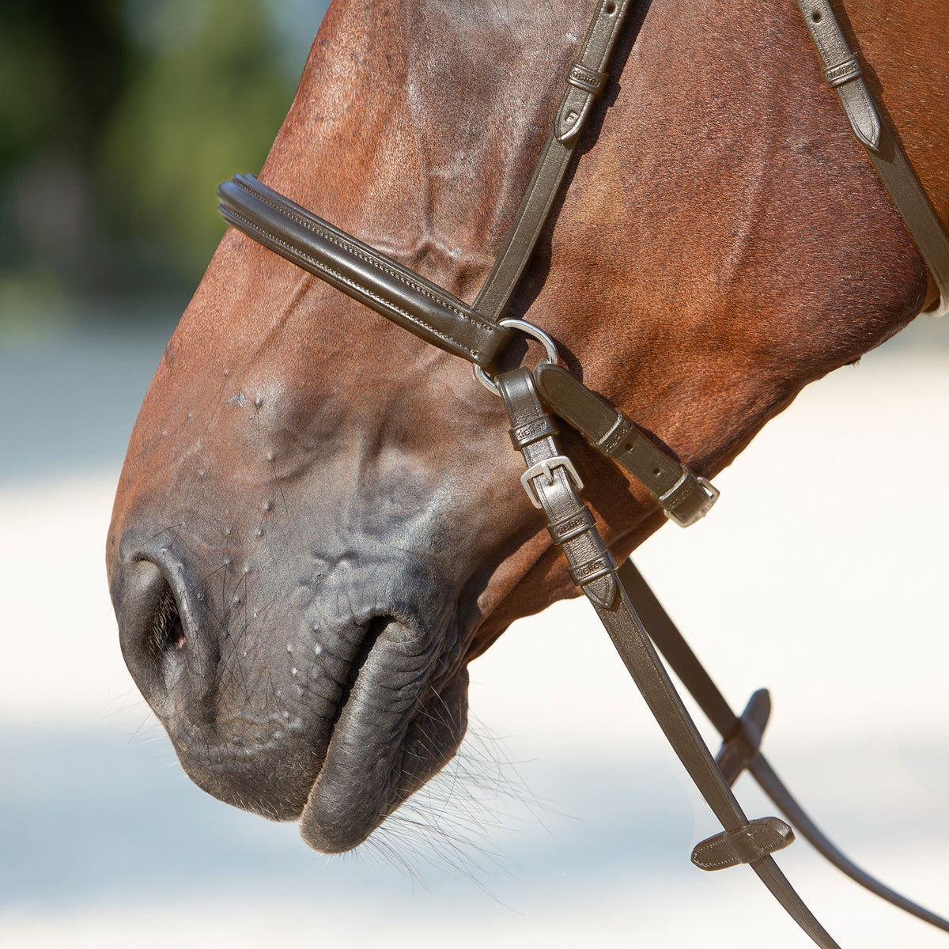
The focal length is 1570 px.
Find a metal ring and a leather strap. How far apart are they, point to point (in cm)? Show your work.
Metal ring: at (528, 332), depth ≈ 88.3 cm
Leather strap: at (360, 271), depth ≈ 87.4 cm
Difference in the image plane ≈ 10.0 cm
Depth difference = 88.3 - 87.4 = 0.9 cm
Total distance = √(difference in the image plane² + depth difference²) = √(10.0² + 0.9²) = 10.0 cm
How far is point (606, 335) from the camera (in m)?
0.898
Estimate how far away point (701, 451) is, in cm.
94.4
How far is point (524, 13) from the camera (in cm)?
85.6
